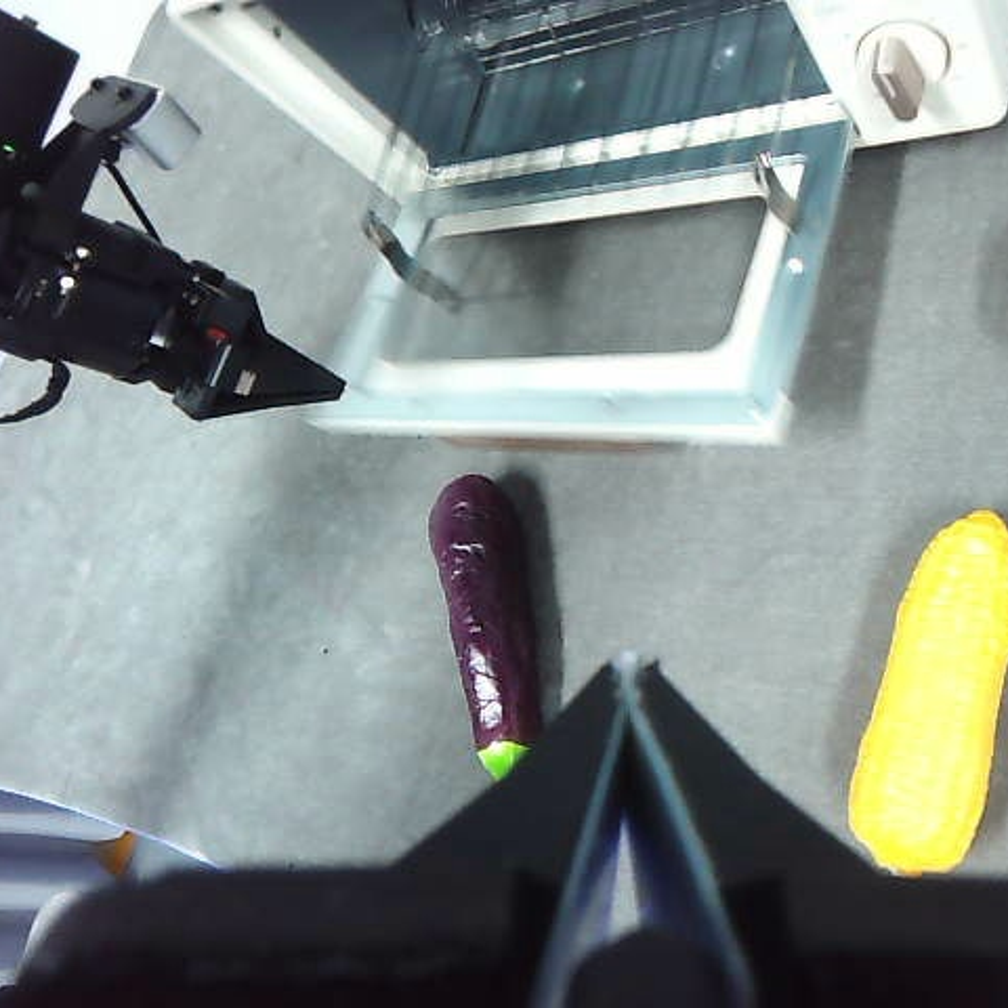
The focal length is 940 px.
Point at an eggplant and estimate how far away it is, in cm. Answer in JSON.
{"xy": [477, 540], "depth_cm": 46.5}
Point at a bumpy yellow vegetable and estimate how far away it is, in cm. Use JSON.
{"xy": [925, 761], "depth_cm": 32.2}
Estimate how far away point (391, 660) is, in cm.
51.5
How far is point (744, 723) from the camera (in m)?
0.41
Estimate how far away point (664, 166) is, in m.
0.48
